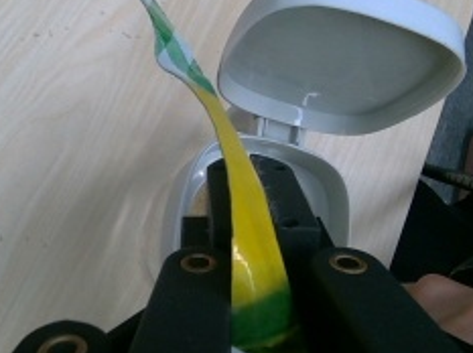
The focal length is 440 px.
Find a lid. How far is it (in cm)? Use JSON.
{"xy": [342, 57], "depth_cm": 15.0}
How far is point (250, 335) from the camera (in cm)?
7.2
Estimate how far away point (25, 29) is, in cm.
28.0
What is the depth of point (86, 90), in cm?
28.1
